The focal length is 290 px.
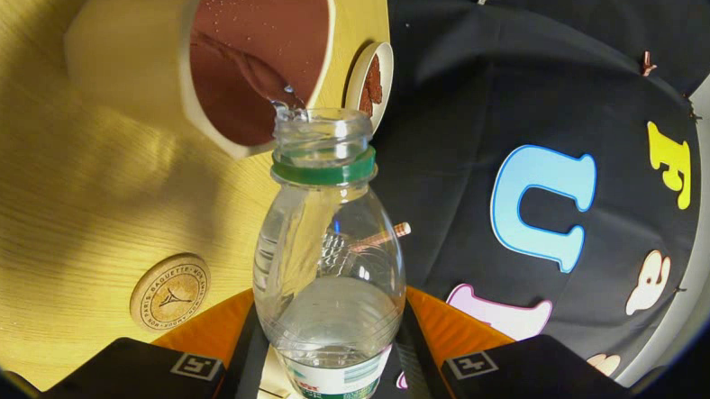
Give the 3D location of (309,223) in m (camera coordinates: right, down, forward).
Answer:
(-0.014, 0.009, 0.092)

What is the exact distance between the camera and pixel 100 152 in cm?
11.7

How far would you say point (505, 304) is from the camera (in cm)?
59.1

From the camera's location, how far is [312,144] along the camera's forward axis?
8.3cm

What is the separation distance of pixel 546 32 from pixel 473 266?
85.7 cm

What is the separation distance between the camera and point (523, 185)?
63.0cm

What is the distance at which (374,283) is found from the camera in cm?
9.8

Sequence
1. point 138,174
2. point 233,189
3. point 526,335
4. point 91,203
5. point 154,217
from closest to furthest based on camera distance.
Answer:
point 91,203
point 138,174
point 154,217
point 233,189
point 526,335

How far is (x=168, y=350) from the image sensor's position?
6.9 centimetres

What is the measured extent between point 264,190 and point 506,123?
64.3cm

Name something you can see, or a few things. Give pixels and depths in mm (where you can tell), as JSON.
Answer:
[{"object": "cup", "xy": [200, 53]}, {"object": "bottle", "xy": [329, 265], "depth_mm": 93}, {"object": "coaster", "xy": [170, 292], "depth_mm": 209}]

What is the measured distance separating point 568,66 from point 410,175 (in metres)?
0.703

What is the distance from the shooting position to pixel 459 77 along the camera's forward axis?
2.387 ft

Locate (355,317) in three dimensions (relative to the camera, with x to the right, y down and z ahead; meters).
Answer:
(0.001, 0.048, 0.097)

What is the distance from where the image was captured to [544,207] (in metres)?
0.613

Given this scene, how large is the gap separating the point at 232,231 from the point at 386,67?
0.477 metres

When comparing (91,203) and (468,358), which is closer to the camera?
(468,358)

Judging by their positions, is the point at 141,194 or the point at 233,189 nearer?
the point at 141,194
